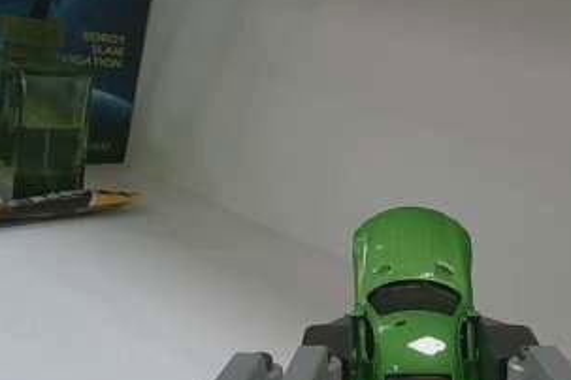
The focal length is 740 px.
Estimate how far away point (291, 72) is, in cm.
49.0
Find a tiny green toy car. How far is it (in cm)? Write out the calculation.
Location: (415, 316)
Opposite edges: (355, 306), (473, 306)
Size in the image = 473 - 355 = 118 px
Actual size ≈ 3.4 cm
Depth = focal length · actual size / size in the image = 740 · 3.4 / 118 = 21.3 cm
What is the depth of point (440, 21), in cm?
42.0
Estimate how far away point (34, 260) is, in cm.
39.4
